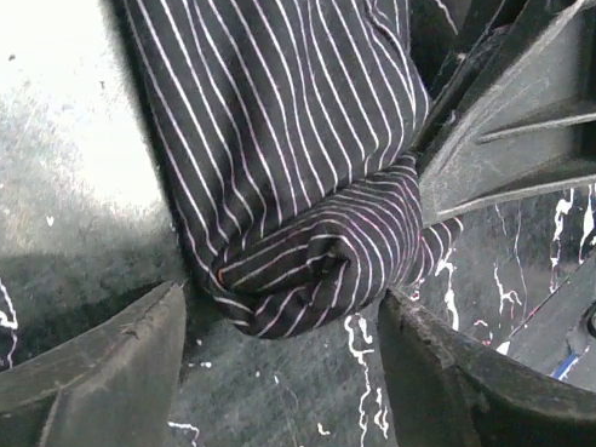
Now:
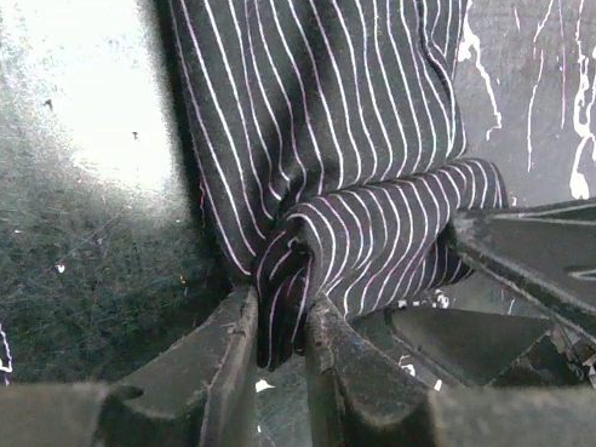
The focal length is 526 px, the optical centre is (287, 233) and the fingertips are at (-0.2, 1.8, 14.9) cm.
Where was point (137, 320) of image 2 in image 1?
[133, 270]
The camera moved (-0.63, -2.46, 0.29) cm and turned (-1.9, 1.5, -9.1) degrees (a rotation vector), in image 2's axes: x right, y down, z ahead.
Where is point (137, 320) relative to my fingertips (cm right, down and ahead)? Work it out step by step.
Same point in image 1: (133, 270)
Lens distortion: small
With the camera's turn undone = (133, 270) rotated by (1.9, -1.5, 9.1) degrees = (116, 227)
Disparity in y = 227 − 320 = -93 px
Pixels from centre = 227 − 233 = -6 px
Depth = (focal length × move down − pixels from centre × move ahead) / disparity = (526 × (-2.46) − (-6) × 0.29) / (-93) = (-1293.96 − (-1.74)) / (-93) = -1292.22 / (-93) = 13.9 cm
Right of the camera = (x − centre x) × depth / focal length = (137 − 287) × 13.9 / 526 = -4.0 cm
Down from the camera = (y − centre y) × depth / focal length = (320 − 233) × 13.9 / 526 = 2.3 cm
Offset = (right, down, depth) − fingertips = (-4.0, 2.3, 13.9) − (-0.2, 1.8, 14.9) = (-3.8, 0.5, -1.0) cm
Between the fingers? maybe
